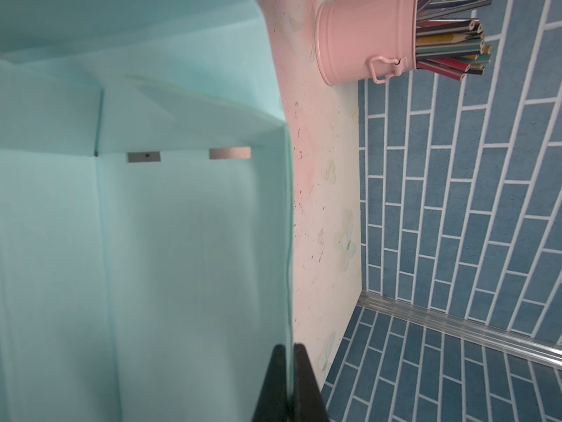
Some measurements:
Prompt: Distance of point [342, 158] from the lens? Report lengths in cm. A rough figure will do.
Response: 45 cm.

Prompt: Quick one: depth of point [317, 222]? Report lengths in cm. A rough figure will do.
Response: 38 cm.

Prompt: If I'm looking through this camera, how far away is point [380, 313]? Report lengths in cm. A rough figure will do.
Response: 70 cm.

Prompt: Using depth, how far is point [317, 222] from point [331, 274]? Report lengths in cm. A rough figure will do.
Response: 13 cm.

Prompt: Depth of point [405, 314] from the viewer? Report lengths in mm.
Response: 661 mm.

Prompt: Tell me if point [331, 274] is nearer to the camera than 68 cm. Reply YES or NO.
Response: YES.

